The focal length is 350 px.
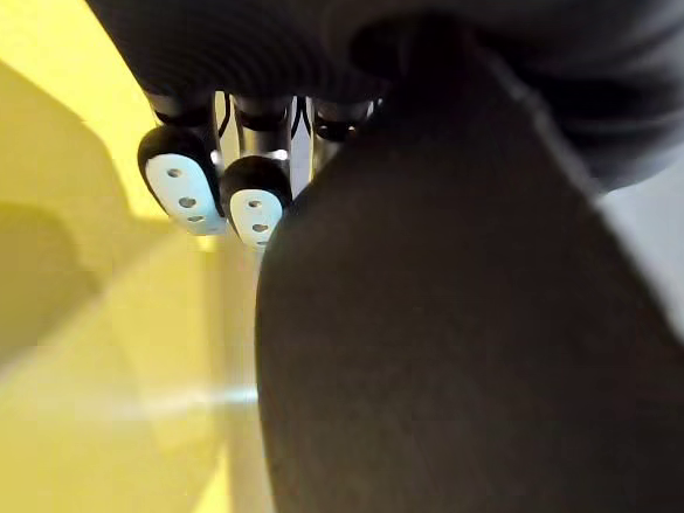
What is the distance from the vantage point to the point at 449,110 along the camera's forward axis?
5.9 cm

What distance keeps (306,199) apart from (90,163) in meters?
0.127

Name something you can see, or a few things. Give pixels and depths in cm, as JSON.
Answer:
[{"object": "dark housing", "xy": [465, 358], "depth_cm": 5.5}]

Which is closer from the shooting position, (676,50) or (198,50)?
(676,50)

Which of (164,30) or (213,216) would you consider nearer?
(164,30)

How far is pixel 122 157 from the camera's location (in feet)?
0.546

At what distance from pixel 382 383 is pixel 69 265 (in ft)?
0.505

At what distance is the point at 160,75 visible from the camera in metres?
0.081

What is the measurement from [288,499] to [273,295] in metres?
0.046

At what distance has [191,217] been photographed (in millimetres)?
131

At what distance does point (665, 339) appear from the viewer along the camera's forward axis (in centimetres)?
4.0

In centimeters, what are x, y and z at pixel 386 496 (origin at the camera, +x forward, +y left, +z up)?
(5.9, -0.7, -4.1)

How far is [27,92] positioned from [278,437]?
159 mm

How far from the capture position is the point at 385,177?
65 millimetres

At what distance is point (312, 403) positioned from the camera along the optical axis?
0.073 meters

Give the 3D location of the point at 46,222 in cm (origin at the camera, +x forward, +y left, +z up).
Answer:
(14.4, 12.1, 1.4)

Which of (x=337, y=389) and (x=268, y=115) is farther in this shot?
(x=268, y=115)

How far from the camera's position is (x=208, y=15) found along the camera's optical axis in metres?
0.062
